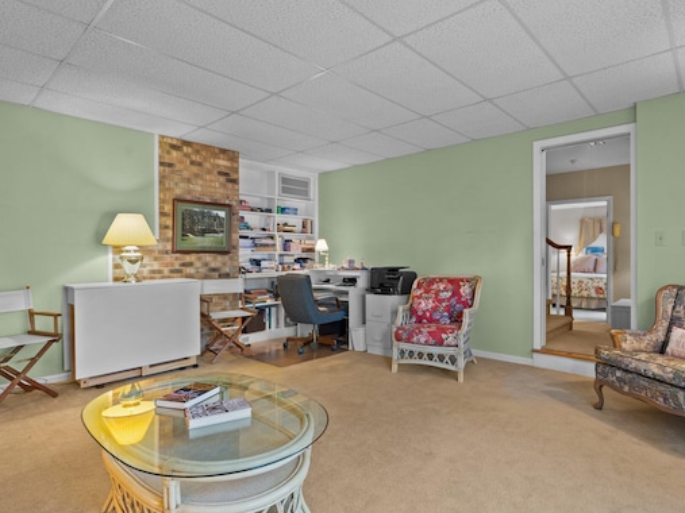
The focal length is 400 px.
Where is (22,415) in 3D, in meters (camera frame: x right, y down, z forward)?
(-2.30, 1.16, 3.11)

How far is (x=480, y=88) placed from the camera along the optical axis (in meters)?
3.15

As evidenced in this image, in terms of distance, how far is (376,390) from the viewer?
3392 mm

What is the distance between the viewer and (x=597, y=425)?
8.31ft

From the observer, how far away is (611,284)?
618cm

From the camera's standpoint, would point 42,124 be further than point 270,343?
No

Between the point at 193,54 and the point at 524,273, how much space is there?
356 cm

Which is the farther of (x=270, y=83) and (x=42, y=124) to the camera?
(x=42, y=124)

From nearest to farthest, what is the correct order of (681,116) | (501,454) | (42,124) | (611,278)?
(501,454) < (681,116) < (42,124) < (611,278)

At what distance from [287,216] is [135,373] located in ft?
9.70

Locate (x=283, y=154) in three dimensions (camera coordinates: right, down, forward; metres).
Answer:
(-0.74, -1.31, 5.31)

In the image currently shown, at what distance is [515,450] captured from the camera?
2.25 metres

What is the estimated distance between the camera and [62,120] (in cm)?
401

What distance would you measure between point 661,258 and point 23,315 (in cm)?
556

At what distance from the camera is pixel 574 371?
3.70 m

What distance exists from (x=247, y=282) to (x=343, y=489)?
4.05 m

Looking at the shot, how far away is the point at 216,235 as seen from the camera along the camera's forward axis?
16.6 feet

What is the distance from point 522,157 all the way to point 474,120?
73 cm

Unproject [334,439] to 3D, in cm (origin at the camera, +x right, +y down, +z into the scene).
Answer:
(-4, 114, 248)

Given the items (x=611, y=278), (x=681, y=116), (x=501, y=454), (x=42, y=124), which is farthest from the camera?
(x=611, y=278)

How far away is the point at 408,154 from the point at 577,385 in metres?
3.31

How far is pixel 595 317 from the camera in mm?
6683

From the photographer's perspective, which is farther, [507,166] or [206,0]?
[507,166]
